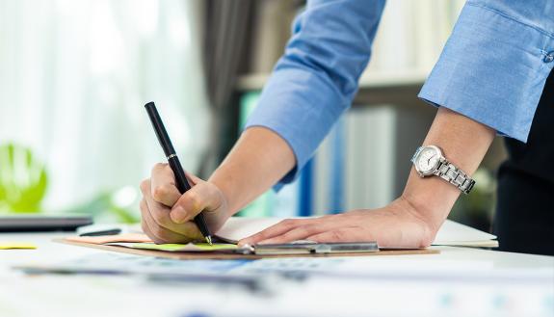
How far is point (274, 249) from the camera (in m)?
0.637
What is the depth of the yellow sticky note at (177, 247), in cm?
66.2
